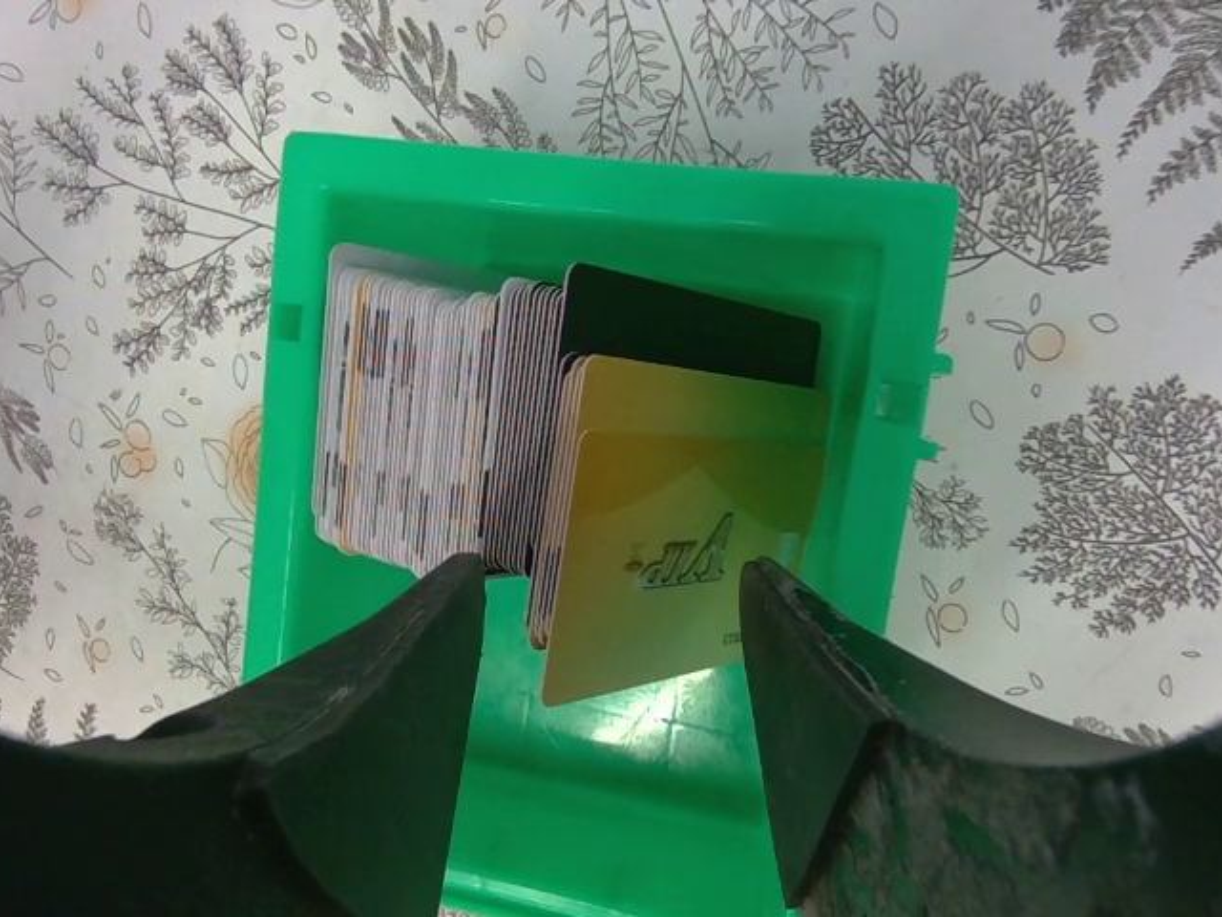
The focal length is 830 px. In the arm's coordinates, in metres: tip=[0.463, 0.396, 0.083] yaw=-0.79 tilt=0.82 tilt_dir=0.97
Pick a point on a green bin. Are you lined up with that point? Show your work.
Green bin: at (610, 812)
Spot straight below the gripper: (622, 559)
Error right in the picture ≈ -0.016 m
Error up in the picture ≈ -0.080 m
Picture right, in the arm's axes = (cos(yaw), sin(yaw)) = (cos(-0.79), sin(-0.79)) = (0.704, -0.710)
Picture up, in the arm's axes = (-sin(yaw), cos(yaw)) = (0.710, 0.704)
Move = error right × picture right + error up × picture up = -0.016 × (0.704, -0.710) + (-0.080) × (0.710, 0.704) = (-0.068, -0.045) m
Goal = tip + move = (0.463, 0.396) + (-0.068, -0.045) = (0.395, 0.351) m
Distance to move = √((-0.068)² + (-0.045)²) = 0.082 m
Lined up (within 0.02 m)? 0.082 ≥ 0.02, so no
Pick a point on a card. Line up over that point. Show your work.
Card: at (688, 505)
Spot straight below the gripper: (622, 559)
Error right in the picture ≈ 0.011 m
Error up in the picture ≈ 0.009 m
Picture right, in the arm's axes = (cos(yaw), sin(yaw)) = (cos(-0.79), sin(-0.79)) = (0.704, -0.710)
Picture up, in the arm's axes = (-sin(yaw), cos(yaw)) = (0.710, 0.704)
Move = error right × picture right + error up × picture up = 0.011 × (0.704, -0.710) + 0.009 × (0.710, 0.704) = (0.014, -0.001) m
Goal = tip + move = (0.463, 0.396) + (0.014, -0.001) = (0.477, 0.395) m
Distance to move = √(0.014² + (-0.001)²) = 0.014 m
Already lined up (within 0.02 m)? 0.014 < 0.02, so yes
